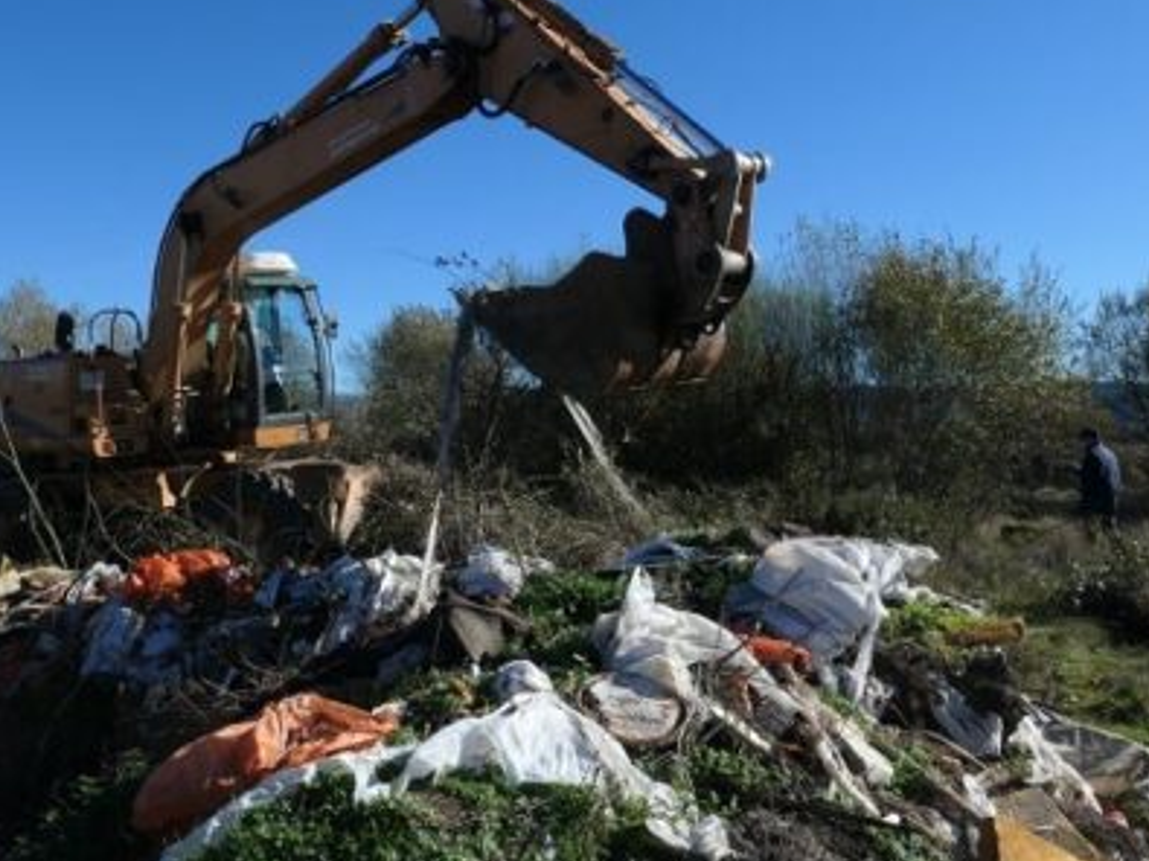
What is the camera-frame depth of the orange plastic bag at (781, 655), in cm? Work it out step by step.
Edge pixels: (743, 643), (811, 657)
Real size parallel to the image plane ≈ 32.9 cm
Apparent size = sqrt((811 - 743)^2 + (657 - 643)^2) = 69 px
Focal length ≈ 1510 px
Depth = focal length * real size / apparent size = 1510 * 32.9 / 69 = 720.0 cm
